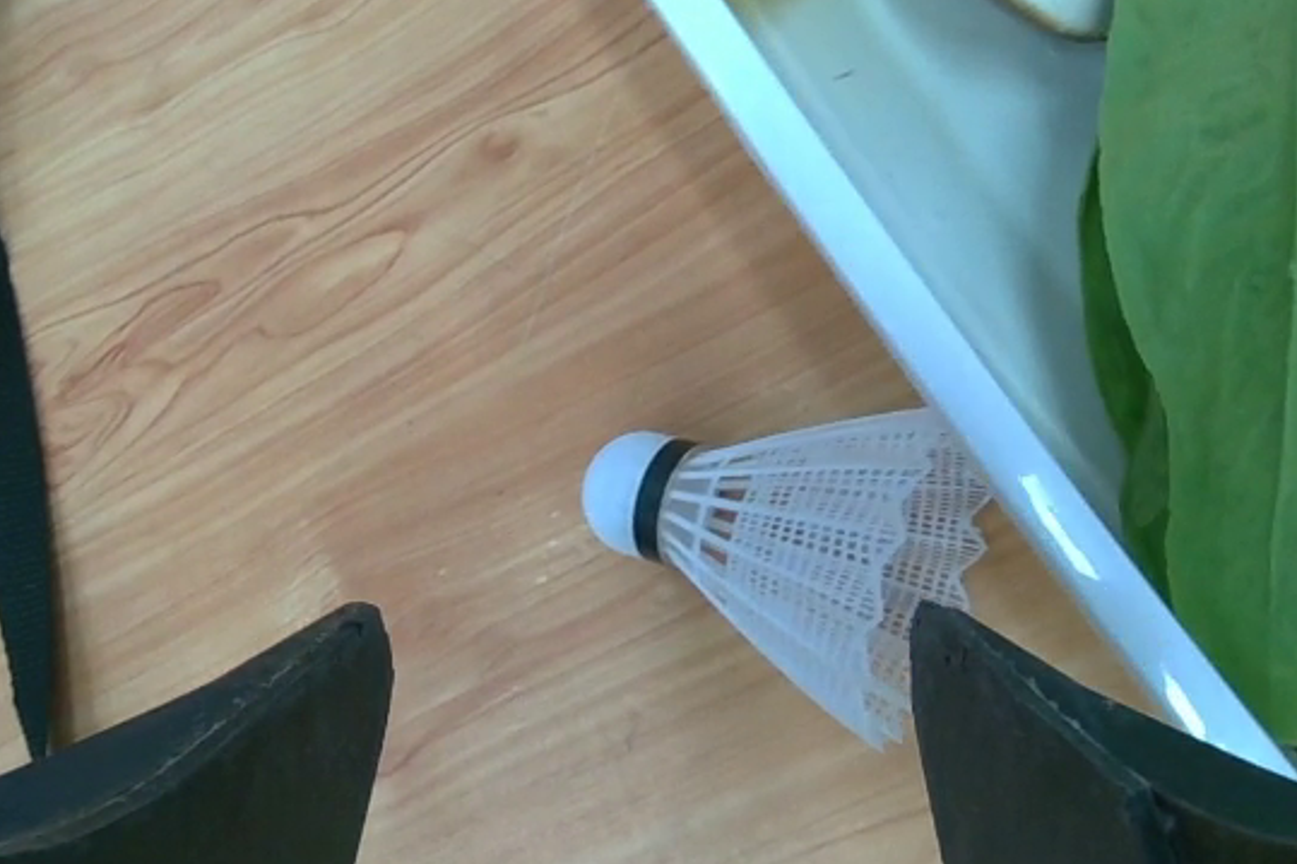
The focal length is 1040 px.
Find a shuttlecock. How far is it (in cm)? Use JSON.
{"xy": [814, 523], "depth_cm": 17.6}
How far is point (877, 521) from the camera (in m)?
0.17
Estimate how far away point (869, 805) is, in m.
0.22
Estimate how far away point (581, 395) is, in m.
0.24
